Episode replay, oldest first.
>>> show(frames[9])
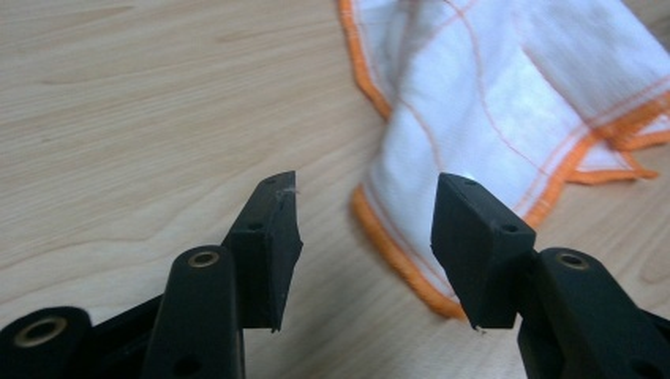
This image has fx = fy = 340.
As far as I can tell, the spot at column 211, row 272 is 6.6cm from the camera.
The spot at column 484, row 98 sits 18.3cm from the camera.
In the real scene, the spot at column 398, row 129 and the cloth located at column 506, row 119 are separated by 6.9cm, point to point.
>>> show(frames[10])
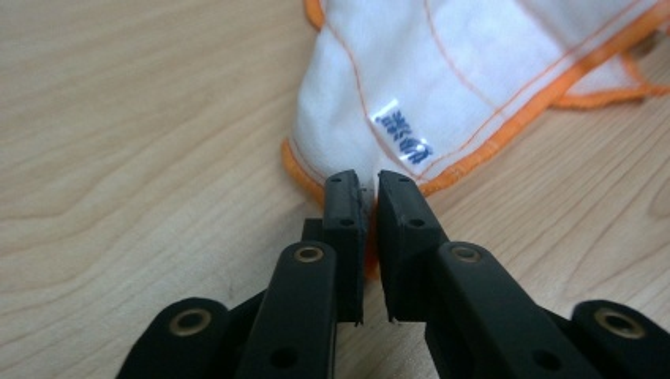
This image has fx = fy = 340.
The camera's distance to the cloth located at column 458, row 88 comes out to 13.5cm.
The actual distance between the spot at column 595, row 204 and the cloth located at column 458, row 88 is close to 6.5cm.
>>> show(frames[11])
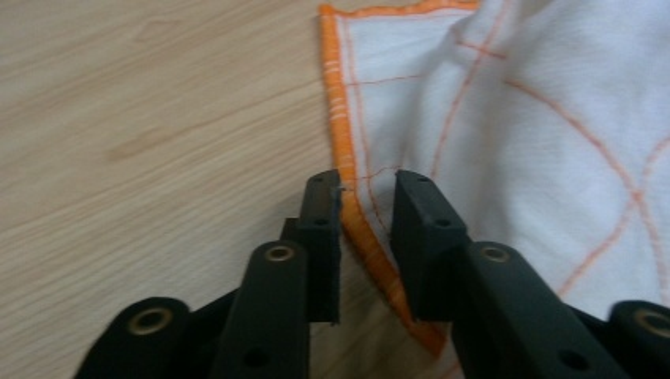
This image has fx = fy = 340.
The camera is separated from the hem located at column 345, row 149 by 12.6cm.
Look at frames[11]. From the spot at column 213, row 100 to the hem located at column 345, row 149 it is 5.8cm.
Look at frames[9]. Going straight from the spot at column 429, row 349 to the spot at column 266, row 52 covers 17.6cm.
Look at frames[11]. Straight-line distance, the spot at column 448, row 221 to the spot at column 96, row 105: 14.1cm.
